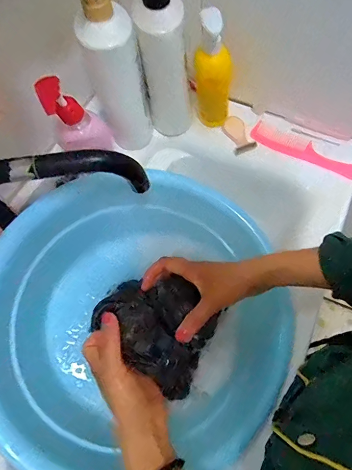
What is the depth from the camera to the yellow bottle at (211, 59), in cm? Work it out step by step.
Edge pixels: (213, 6), (213, 127)
True size across the view ≈ 19.4 cm
Size in the image = 127 - 6 = 121 px
Focal length ≈ 340 px
Distance = focal length · true size / size in the image = 340 · 19.4 / 121 = 54.5 cm
